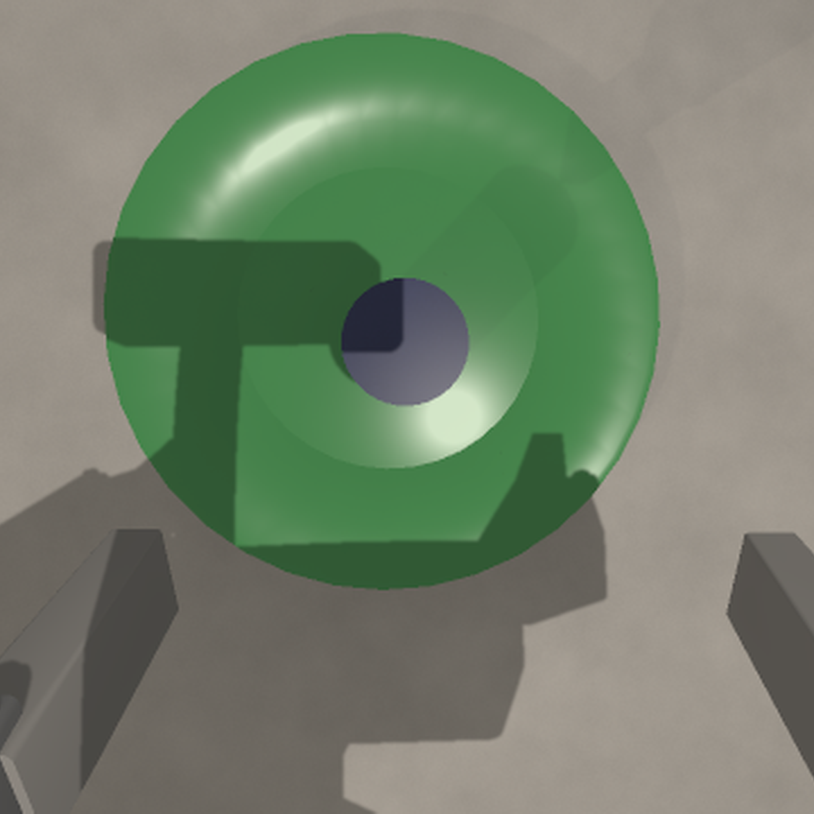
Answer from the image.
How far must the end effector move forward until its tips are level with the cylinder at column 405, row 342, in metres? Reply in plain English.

Along the tool axis, the cylinder at column 405, row 342 sits beyond the tool tip by 0.088m.

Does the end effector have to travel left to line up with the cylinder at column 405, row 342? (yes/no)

Yes

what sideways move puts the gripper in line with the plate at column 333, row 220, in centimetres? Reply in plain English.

In the left-right direction, the plate at column 333, row 220 is displaced from the claw by 4.4cm left.

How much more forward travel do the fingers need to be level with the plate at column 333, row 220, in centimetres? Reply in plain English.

Projected onto the approach axis, the distance from the fingertips to the plate at column 333, row 220 comes to 15.5cm.

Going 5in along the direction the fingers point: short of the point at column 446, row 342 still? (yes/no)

No

